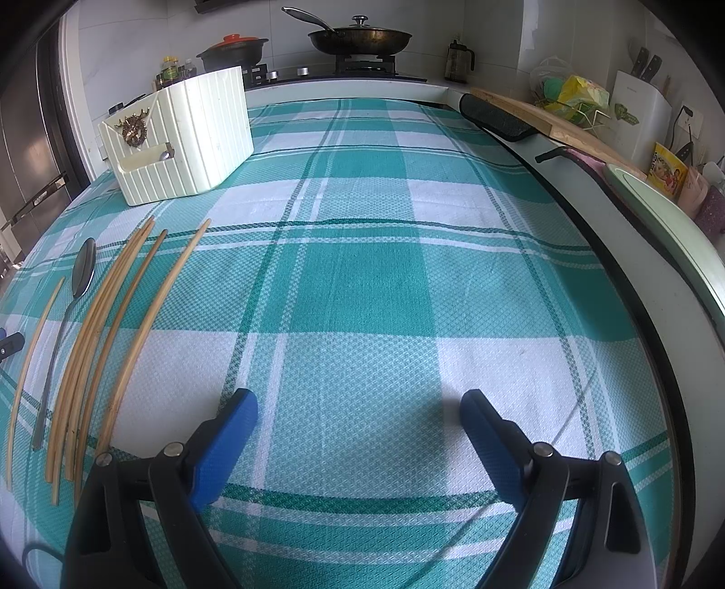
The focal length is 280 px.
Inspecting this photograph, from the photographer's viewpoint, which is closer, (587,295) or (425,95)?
(587,295)

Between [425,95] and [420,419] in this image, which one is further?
[425,95]

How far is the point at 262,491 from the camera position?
9.0cm

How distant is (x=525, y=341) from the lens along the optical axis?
130 mm

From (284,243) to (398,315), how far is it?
92 millimetres

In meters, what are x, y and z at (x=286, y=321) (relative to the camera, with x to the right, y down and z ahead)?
(-0.037, 0.004, 0.140)

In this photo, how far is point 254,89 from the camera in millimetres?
480

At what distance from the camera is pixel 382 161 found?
26.2cm

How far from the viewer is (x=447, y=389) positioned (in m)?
0.116

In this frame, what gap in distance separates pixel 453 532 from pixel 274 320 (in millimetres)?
130

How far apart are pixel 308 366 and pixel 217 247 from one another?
0.395 ft

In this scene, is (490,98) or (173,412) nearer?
(173,412)

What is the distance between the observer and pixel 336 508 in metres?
0.087

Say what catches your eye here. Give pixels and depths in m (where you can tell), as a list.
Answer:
- pale green tray [670,226]
- pan [362,38]
- knife block [639,108]
- cutting board [552,122]: 0.227 m
- pot [233,49]

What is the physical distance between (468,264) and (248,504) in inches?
6.89

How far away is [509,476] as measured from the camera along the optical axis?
0.062 meters

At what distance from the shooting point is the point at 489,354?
0.126 m

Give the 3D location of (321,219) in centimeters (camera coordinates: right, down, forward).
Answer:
(-2.7, -6.8, 19.5)
